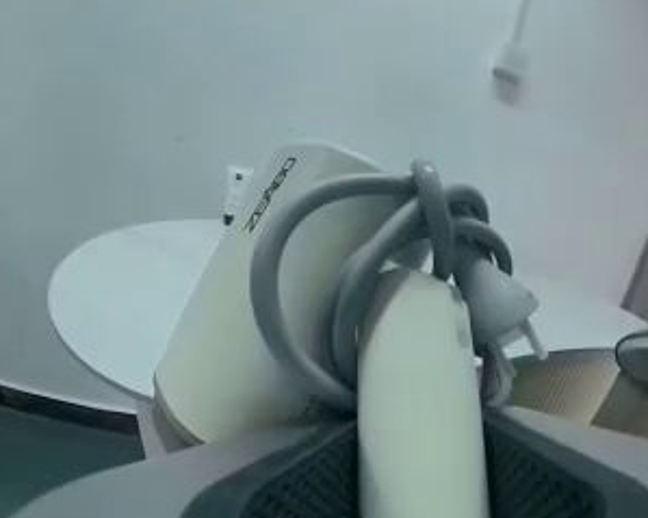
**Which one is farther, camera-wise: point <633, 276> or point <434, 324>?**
That would be point <633, 276>.

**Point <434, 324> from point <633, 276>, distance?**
About 1.59m apart.

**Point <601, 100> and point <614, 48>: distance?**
The distance is about 0.21m.

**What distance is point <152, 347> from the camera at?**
Its depth is about 0.27m.

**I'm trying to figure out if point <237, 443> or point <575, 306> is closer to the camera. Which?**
Point <237, 443>.

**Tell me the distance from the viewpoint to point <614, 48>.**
Somewhere near 0.70m.

